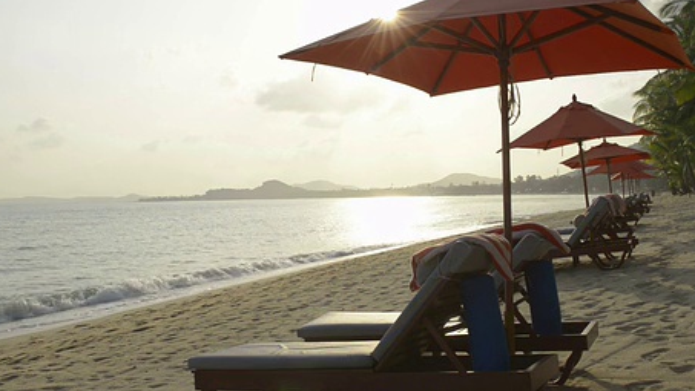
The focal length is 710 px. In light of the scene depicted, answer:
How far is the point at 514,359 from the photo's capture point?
392cm

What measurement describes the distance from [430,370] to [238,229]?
53904mm

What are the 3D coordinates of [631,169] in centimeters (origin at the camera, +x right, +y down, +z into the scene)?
(1186, -110, 2971)

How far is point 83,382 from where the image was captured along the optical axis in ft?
20.5

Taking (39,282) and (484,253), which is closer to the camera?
(484,253)

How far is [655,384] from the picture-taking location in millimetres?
4223

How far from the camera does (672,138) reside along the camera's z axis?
56837 millimetres

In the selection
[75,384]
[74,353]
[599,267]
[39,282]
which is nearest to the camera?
[75,384]

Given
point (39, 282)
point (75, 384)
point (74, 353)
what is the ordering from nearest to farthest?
1. point (75, 384)
2. point (74, 353)
3. point (39, 282)

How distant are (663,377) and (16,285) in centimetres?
2098

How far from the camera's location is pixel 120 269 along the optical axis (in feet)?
84.7

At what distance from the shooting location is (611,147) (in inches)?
710

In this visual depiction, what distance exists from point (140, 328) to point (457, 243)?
24.0ft

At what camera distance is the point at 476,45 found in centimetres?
460

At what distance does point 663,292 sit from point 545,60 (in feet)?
10.2

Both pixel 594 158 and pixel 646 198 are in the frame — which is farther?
pixel 646 198

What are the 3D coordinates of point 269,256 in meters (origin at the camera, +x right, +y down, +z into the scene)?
(-3.15, 2.46, 28.91)

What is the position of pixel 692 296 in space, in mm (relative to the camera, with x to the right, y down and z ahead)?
(3278, 959, 6805)

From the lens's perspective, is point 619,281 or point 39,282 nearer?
point 619,281

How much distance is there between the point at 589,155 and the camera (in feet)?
56.1

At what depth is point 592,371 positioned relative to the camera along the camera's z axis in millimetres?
4660

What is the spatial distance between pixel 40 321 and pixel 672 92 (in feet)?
125

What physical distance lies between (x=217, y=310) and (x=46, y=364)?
3.79m
